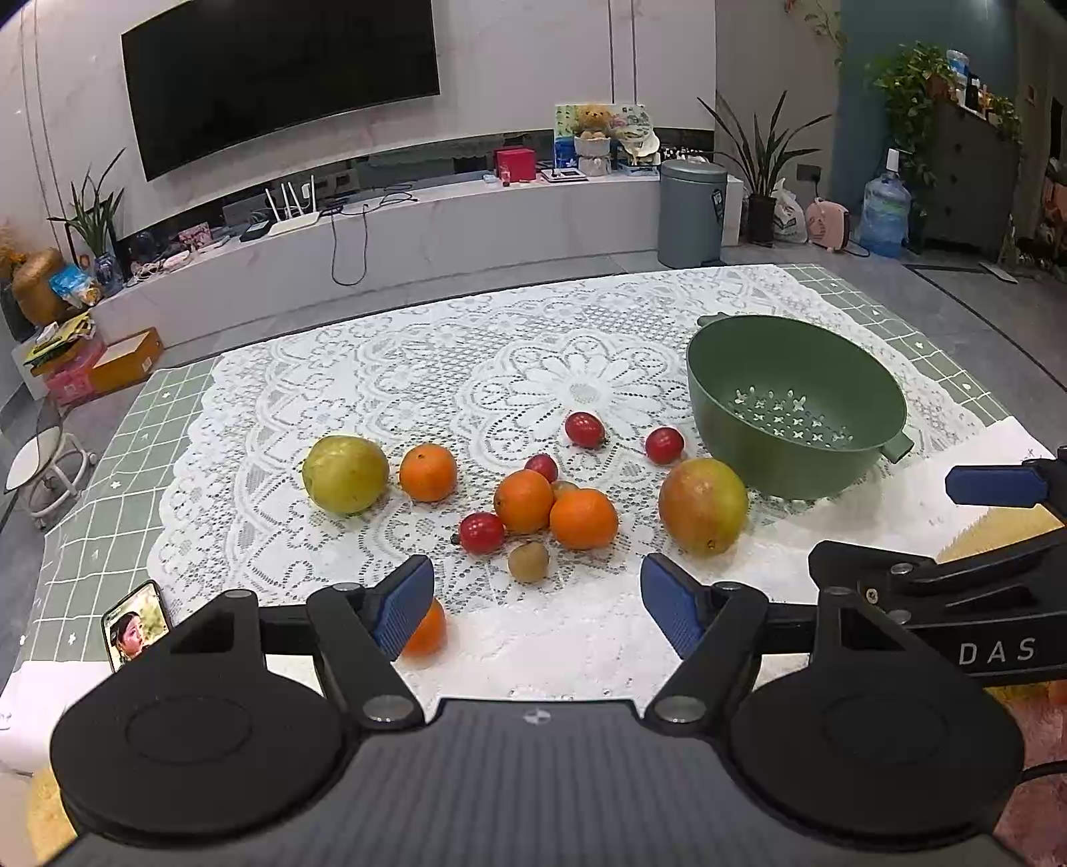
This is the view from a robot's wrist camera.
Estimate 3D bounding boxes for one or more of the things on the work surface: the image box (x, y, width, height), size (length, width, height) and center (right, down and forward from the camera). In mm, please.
orange fruit: [550, 489, 68, 61]; [42, 31, 41]; [35, 65, 339] mm
orange fruit: [493, 470, 61, 64]; [41, 33, 40]; [-7, 55, 355] mm
orange fruit: [399, 444, 58, 58]; [38, 37, 38]; [-81, 36, 386] mm

